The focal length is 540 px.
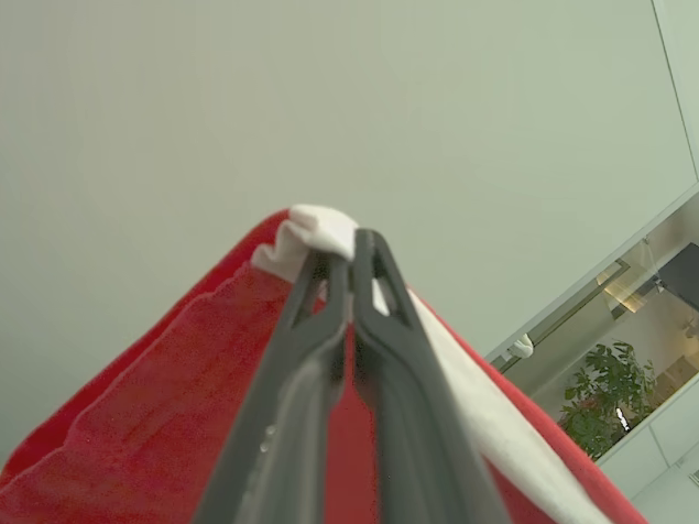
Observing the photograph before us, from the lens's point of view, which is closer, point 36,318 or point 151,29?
point 151,29

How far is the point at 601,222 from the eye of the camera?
84.6 cm

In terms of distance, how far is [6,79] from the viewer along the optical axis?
17.69 inches

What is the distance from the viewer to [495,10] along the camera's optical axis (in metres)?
0.570

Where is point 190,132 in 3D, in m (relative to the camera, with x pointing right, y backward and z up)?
(-0.161, -0.535, 0.131)

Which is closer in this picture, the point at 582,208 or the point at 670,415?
the point at 582,208

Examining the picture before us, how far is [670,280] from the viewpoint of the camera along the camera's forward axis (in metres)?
3.851

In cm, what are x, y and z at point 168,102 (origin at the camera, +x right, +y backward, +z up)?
(-17.6, -51.1, 15.5)

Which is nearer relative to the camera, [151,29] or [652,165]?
[151,29]

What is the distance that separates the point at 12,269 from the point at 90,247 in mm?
80

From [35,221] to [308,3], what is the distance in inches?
13.73

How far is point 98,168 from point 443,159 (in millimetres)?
394

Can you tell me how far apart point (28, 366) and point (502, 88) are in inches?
25.38

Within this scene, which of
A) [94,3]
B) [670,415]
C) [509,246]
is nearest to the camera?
[94,3]

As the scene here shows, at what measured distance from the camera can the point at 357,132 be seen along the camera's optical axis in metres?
0.601

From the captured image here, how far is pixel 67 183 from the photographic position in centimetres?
52.0

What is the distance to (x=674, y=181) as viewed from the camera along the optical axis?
2.828 ft

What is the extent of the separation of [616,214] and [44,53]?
0.802 m

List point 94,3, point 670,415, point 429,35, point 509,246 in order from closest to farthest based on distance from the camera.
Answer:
point 94,3 < point 429,35 < point 509,246 < point 670,415

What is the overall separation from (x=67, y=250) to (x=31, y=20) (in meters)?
0.234

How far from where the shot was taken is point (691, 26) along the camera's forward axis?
2.239 feet

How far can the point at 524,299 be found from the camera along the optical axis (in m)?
0.881

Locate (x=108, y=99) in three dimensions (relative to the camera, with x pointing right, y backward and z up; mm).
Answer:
(-227, -489, 153)
